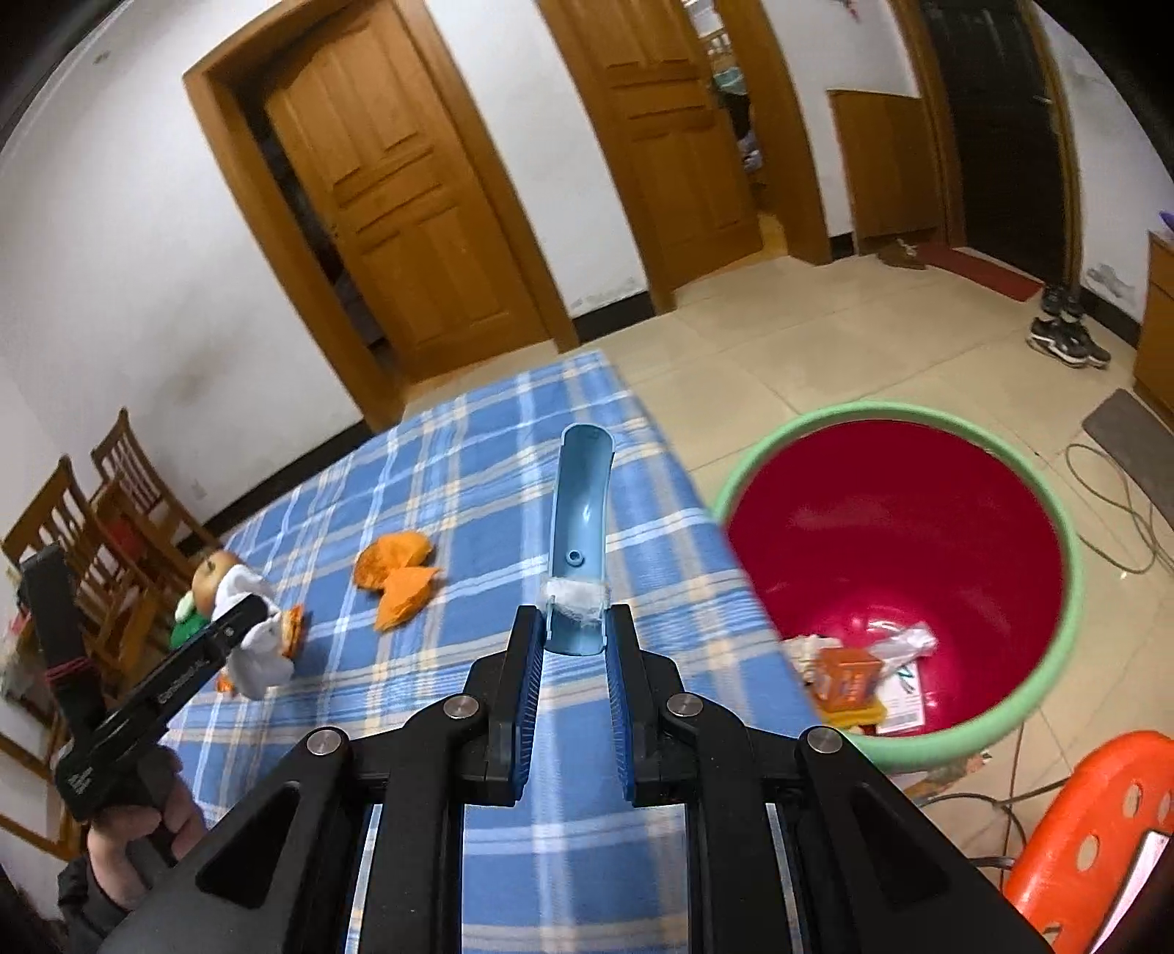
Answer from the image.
Q1. the curved light-blue plastic strip near (579, 514) or the orange box near (847, 674) nearer to camera
(1) the orange box (2) the curved light-blue plastic strip
A1. 2

Q2. Tell me how wide the curved light-blue plastic strip near (579, 514) is. In m, please.
A2. 0.017 metres

